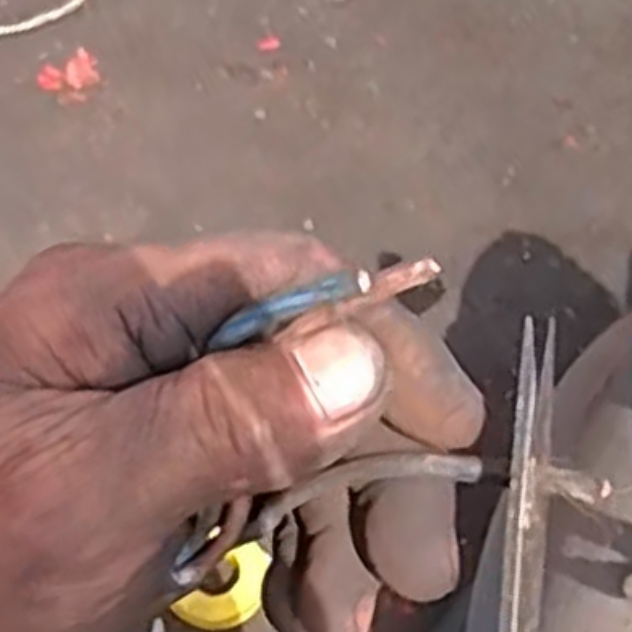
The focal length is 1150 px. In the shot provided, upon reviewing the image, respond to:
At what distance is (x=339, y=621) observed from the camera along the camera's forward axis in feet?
0.71

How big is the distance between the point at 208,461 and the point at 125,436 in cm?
1.4

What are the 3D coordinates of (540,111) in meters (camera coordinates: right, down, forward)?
(0.215, -0.196, 1.132)

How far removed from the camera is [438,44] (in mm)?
1162

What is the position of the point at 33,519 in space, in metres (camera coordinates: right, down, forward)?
(-0.045, 0.033, 0.182)

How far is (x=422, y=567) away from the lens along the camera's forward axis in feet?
0.68

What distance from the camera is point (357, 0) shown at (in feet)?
3.93

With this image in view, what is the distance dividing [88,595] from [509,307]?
80.4 cm

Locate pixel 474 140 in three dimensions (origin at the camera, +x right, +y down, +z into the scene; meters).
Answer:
(0.145, -0.161, 1.079)

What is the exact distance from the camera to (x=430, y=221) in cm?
106.2

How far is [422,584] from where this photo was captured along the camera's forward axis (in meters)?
0.21

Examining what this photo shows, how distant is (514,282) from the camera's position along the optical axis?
3.235ft

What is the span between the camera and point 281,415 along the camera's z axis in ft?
0.63

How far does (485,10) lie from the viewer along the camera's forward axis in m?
1.23
